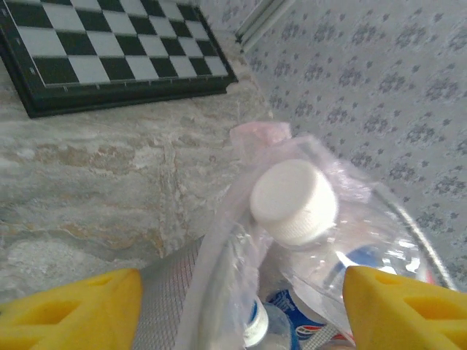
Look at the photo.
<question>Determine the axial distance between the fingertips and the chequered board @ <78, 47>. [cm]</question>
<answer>34 cm</answer>
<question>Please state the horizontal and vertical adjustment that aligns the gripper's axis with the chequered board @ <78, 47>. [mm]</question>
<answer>left by 215 mm, up by 63 mm</answer>
